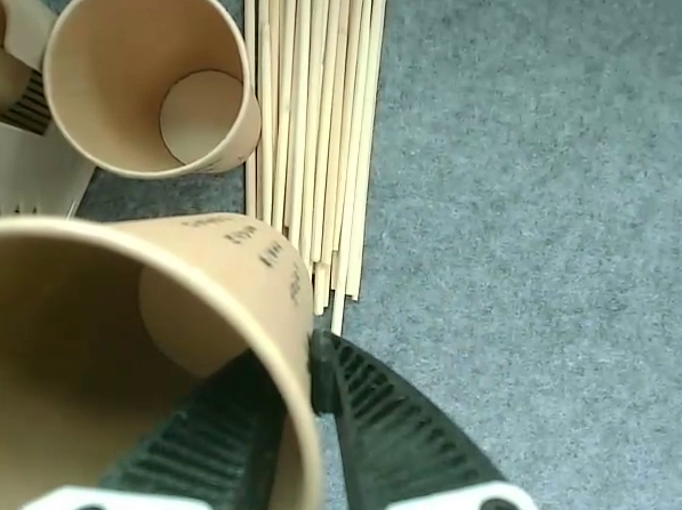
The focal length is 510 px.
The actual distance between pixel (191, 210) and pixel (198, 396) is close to nineteen centimetres.
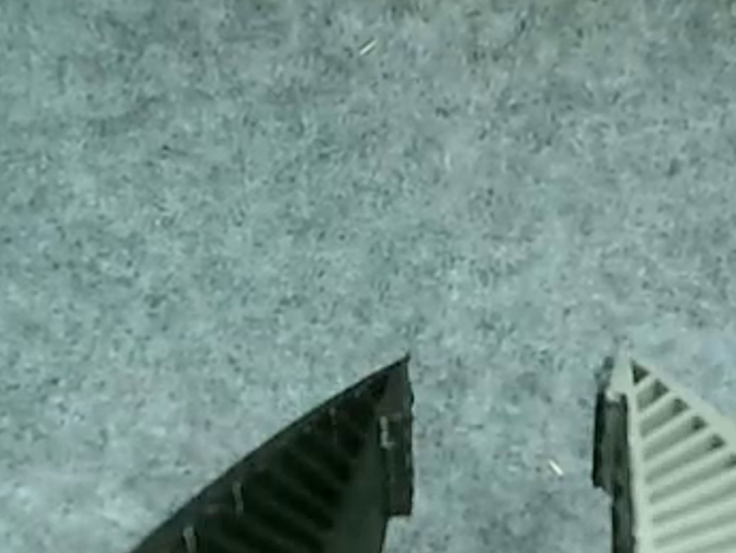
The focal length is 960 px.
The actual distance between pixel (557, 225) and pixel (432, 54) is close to three centimetres.
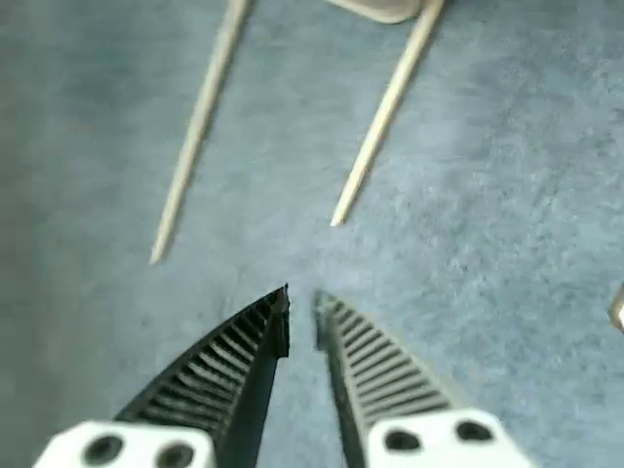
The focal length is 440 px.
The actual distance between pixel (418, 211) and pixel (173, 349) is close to twenty-two centimetres.
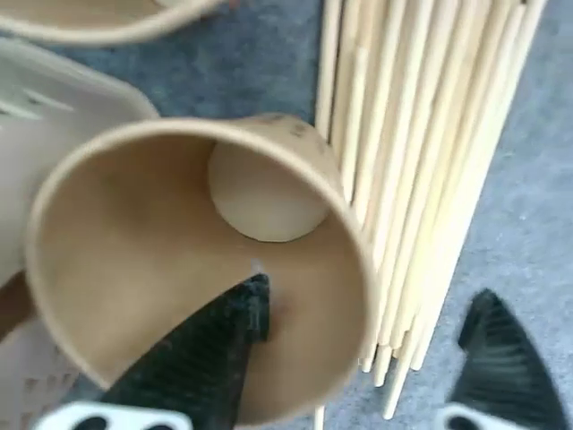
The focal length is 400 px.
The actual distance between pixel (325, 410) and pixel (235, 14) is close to nineteen centimetres.
